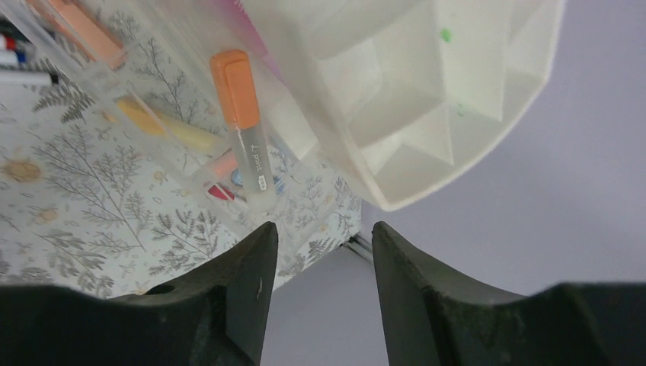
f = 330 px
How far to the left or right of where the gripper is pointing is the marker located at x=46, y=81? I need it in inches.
It comes to 8.4 in left.
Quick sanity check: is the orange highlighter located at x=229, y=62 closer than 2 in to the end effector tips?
no
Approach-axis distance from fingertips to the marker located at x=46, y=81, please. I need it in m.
0.138 m or so.
